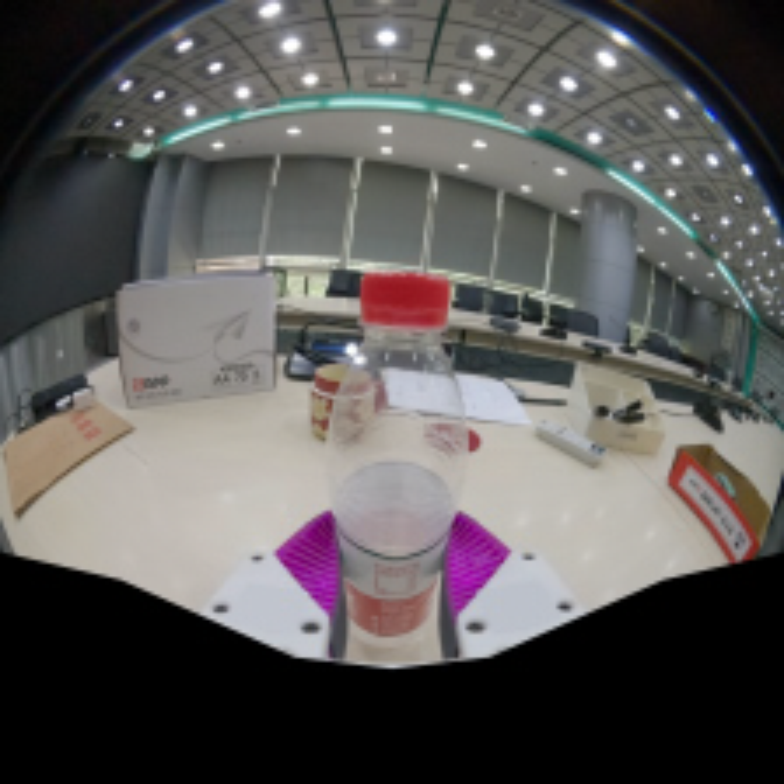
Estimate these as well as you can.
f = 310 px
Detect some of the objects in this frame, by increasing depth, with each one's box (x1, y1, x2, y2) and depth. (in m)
- paper cup: [312, 364, 350, 441]; 0.407 m
- white cardboard box: [116, 273, 276, 410]; 0.428 m
- white power strip: [536, 420, 606, 466]; 0.477 m
- open beige box: [567, 364, 665, 455]; 0.539 m
- black office chair: [567, 308, 598, 336]; 3.058 m
- black office chair: [326, 270, 360, 298]; 4.477 m
- black office chair: [452, 284, 486, 312]; 4.833 m
- black office chair: [490, 290, 518, 318]; 5.133 m
- black office chair: [522, 294, 542, 322]; 5.358 m
- black office chair: [550, 304, 567, 329]; 5.589 m

